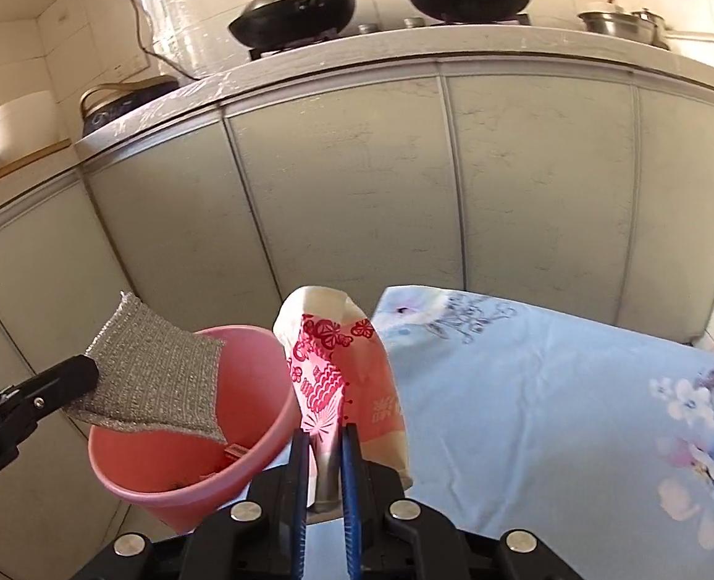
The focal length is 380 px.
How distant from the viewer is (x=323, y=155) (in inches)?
26.18

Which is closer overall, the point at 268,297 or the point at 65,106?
the point at 268,297

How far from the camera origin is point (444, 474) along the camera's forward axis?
0.224 metres

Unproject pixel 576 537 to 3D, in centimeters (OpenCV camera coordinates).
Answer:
(13.6, 14.0, 16.2)

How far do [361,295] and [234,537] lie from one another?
751 millimetres

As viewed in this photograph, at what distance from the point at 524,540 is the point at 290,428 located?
0.232 meters

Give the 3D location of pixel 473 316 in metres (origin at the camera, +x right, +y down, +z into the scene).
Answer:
(0.109, 0.023, 0.344)

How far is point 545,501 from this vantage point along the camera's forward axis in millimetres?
190

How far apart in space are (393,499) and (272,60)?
0.676 m

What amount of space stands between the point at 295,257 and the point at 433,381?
53.3 cm

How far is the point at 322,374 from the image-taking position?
12.5 cm

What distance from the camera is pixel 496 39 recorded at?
0.511 meters

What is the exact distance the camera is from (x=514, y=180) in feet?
2.143

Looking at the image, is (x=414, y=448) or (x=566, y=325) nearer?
(x=414, y=448)

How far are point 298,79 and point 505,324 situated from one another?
53.1 cm

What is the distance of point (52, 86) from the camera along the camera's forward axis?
1026mm

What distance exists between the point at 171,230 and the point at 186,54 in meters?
0.778

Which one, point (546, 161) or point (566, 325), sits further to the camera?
point (546, 161)

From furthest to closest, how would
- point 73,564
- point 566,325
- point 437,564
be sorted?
point 73,564
point 566,325
point 437,564

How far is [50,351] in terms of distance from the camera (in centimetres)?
55.7

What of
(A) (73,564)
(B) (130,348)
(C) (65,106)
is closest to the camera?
(B) (130,348)

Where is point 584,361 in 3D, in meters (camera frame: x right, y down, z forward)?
(0.194, 0.053, 0.277)

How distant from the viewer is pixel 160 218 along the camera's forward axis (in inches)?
29.28
